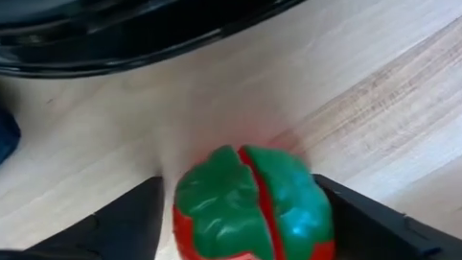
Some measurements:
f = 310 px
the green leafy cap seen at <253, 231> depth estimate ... 7.6 cm.
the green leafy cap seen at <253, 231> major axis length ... 4.4 cm.
